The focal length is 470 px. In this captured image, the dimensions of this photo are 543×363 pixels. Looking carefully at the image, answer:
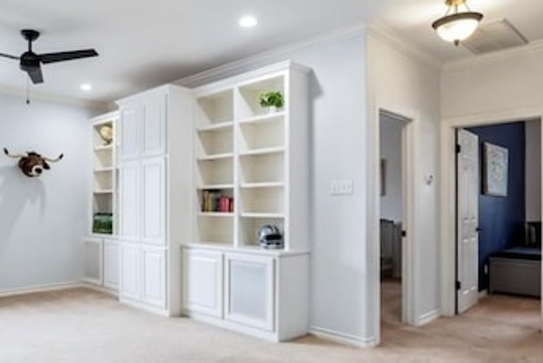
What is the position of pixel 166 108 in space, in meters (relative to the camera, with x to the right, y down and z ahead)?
(-1.13, -0.78, 4.95)

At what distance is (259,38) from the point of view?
448 centimetres

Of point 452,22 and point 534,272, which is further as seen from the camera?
point 534,272

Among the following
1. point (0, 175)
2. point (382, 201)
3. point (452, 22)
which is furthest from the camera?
point (382, 201)

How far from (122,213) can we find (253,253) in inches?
79.4

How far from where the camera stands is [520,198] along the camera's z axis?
27.0 feet

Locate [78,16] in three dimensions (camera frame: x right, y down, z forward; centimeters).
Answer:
(-156, -133, 365)

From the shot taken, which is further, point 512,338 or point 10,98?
point 10,98

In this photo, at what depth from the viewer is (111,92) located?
618cm

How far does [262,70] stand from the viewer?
4.51m

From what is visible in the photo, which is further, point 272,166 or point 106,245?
point 106,245

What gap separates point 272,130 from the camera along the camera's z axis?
193 inches

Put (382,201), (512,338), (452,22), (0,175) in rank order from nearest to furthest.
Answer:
(452,22) → (512,338) → (0,175) → (382,201)

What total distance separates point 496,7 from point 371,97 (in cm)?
108

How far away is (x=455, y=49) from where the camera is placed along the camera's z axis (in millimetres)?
5094

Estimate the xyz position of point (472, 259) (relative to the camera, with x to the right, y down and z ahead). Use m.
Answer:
(2.27, 0.92, 6.03)

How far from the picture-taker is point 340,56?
14.5ft

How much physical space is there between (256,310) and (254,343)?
0.33 metres

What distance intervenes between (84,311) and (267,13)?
355 centimetres

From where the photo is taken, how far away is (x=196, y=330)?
4.36 metres

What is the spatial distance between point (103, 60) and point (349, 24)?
8.13 ft

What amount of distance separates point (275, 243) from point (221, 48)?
1.97 m

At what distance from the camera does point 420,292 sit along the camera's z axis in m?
5.06
